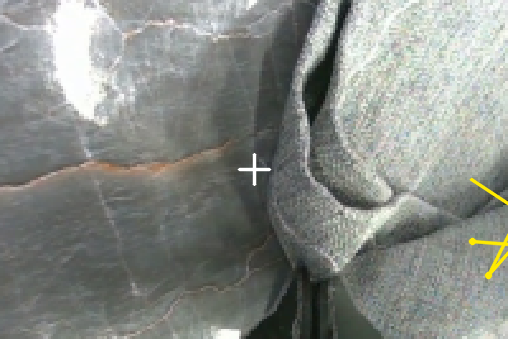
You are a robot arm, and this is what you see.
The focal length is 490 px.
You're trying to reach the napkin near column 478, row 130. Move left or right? Looks like right.
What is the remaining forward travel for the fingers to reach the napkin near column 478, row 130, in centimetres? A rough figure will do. 7cm from the fingertips.
